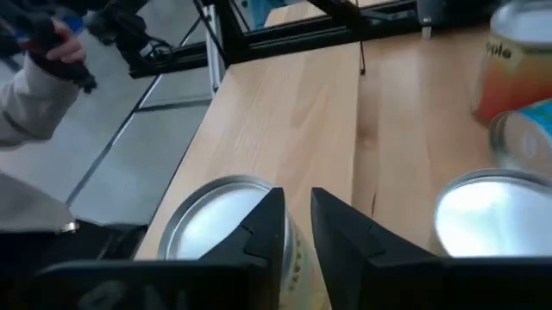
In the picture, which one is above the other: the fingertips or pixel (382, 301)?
The fingertips

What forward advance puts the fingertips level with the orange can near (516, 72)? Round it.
About 0.13 metres

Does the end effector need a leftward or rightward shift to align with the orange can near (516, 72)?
Right

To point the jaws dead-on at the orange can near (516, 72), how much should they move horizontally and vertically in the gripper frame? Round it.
Right by 0.18 metres, up by 0.04 metres

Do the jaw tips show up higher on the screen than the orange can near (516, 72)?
No

